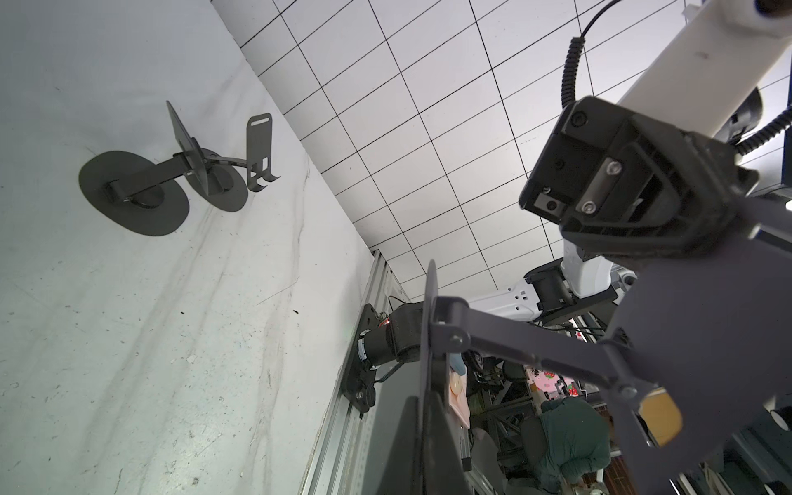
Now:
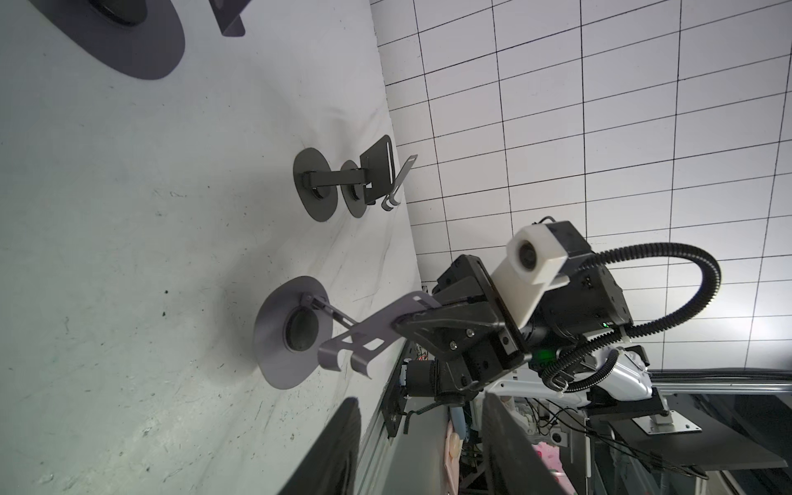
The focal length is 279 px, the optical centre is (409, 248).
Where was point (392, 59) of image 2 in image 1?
[236, 6]
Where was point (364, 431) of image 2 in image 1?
[321, 424]
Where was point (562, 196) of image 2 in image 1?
[476, 104]
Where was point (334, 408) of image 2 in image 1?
[263, 423]
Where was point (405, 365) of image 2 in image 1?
[361, 339]
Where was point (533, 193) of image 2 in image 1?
[445, 111]
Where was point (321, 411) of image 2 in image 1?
[240, 437]
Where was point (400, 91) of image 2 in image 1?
[262, 44]
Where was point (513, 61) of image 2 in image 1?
out of view
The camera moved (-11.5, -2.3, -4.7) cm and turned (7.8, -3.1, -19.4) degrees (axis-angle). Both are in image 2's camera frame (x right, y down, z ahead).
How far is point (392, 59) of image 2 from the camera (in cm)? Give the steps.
Match in image 1: (236, 6)
Lens distortion: small, but non-square pixels can throw off triangulation
Depth ≈ 66.7 cm
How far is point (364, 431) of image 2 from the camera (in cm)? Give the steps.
Match in image 1: (321, 424)
Lens distortion: small, but non-square pixels can throw off triangulation
Depth ≈ 40.4 cm
